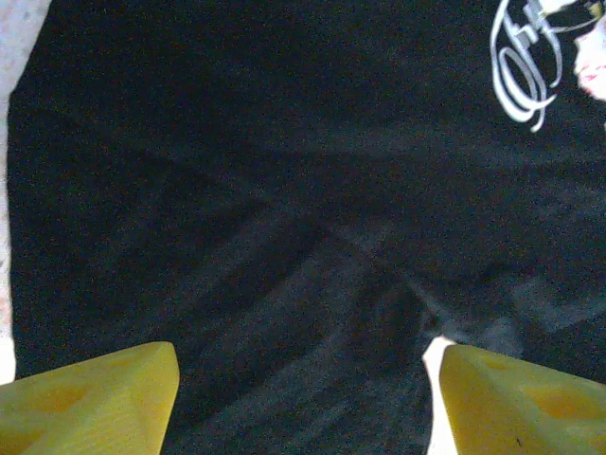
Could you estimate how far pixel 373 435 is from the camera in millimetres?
204

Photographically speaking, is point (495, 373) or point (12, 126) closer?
point (495, 373)

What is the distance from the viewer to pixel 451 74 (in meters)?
0.206

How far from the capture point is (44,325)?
0.149 metres

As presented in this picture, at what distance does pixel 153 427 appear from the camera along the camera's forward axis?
8.2 centimetres

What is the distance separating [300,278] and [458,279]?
0.099 meters

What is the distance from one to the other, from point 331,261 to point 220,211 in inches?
2.38

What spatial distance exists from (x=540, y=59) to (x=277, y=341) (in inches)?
9.24

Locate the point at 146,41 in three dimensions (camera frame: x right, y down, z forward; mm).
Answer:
(-67, -79, 155)

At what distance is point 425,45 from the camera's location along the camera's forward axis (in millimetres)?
200

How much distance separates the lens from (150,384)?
0.263 feet

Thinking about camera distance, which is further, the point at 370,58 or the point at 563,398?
the point at 370,58

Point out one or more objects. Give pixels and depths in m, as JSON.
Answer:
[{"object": "dark cloth", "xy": [284, 190], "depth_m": 0.178}, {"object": "white lettering", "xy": [525, 66], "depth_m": 0.226}]

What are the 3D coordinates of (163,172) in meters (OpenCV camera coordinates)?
(-0.061, -0.024, 0.160)

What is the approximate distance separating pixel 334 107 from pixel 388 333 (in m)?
0.123

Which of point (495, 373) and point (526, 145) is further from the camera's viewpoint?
point (526, 145)

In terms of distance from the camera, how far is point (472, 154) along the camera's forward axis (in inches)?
8.45

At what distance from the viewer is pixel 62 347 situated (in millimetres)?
151
